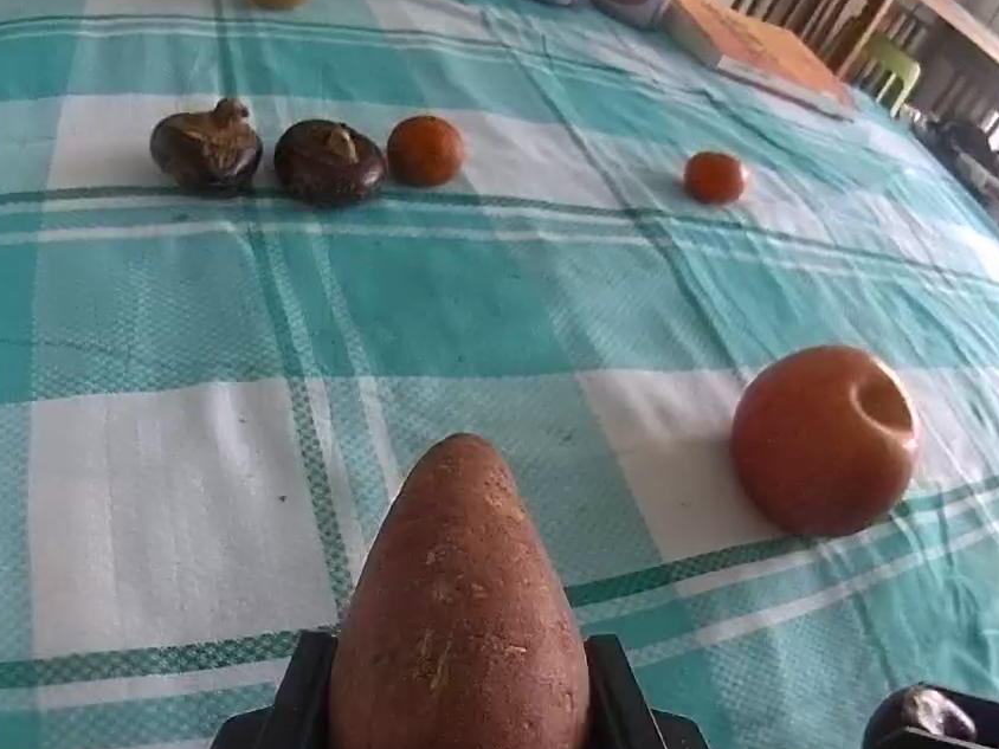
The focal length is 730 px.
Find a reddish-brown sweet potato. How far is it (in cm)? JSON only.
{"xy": [461, 677], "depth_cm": 8.9}
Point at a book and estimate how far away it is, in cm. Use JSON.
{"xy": [730, 42], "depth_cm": 53.2}
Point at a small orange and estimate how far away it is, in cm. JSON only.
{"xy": [427, 148], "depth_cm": 27.5}
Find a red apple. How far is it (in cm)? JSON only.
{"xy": [829, 421], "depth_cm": 21.0}
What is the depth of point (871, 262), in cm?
40.9
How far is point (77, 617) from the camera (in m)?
0.154
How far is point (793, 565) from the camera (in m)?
0.233
